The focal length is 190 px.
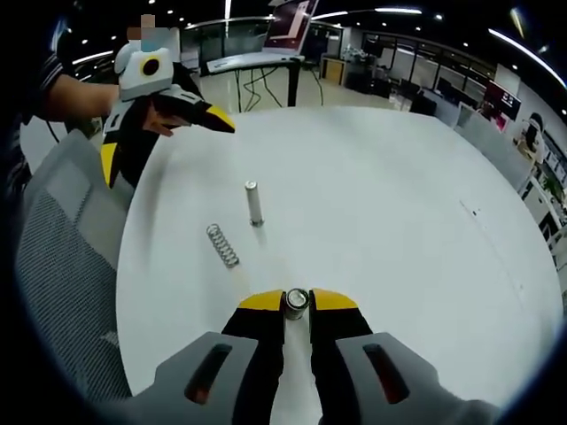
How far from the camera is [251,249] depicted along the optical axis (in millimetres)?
190

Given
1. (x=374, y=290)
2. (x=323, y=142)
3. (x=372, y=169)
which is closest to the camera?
(x=374, y=290)

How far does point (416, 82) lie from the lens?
314.7 centimetres

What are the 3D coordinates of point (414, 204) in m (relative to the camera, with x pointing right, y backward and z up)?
(0.192, -0.247, 0.008)

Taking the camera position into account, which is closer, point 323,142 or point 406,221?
point 406,221

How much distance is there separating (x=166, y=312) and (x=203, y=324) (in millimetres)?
42

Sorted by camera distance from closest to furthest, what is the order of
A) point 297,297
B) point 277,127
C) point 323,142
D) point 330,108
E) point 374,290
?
point 297,297
point 374,290
point 323,142
point 277,127
point 330,108

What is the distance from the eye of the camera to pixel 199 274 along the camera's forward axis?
0.166 metres

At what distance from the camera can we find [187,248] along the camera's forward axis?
0.606ft

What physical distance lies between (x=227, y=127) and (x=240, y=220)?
0.387 ft

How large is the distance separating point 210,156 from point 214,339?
1.028ft

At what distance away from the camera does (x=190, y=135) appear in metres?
0.366

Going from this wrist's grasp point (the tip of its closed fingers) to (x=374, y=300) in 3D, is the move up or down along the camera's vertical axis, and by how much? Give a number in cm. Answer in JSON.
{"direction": "down", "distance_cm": 2.8}

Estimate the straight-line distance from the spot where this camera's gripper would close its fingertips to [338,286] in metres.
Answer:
0.060

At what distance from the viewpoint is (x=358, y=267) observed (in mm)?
179

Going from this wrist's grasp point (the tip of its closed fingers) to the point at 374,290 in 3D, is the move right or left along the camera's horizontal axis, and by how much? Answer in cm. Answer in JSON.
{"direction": "right", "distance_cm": 7.9}

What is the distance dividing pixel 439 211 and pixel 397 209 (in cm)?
9.6

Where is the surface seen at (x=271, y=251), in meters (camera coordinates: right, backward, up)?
(-0.020, -0.190, -0.043)

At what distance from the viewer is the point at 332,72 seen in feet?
12.592

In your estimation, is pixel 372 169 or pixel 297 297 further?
pixel 372 169

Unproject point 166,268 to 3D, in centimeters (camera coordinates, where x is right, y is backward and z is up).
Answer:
(-13.6, -16.5, -6.5)

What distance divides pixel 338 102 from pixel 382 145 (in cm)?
337.0

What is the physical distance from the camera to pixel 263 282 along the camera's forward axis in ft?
0.546

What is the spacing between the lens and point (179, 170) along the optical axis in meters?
0.278

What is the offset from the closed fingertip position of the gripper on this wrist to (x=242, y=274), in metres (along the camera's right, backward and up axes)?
(-0.051, -0.046, -0.001)

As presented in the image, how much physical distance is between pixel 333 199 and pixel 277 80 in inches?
164.93
